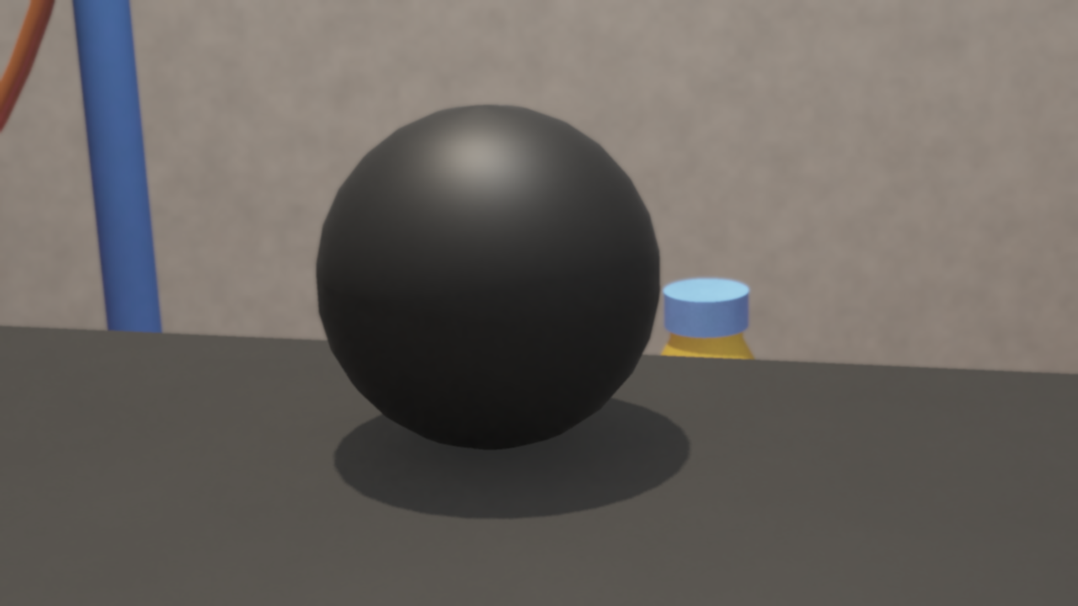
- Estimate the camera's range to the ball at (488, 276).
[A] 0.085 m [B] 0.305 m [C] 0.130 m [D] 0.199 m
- [B]
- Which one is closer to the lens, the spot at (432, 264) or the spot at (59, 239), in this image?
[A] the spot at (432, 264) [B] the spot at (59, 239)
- [A]
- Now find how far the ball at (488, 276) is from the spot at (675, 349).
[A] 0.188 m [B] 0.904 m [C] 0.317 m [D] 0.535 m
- [C]
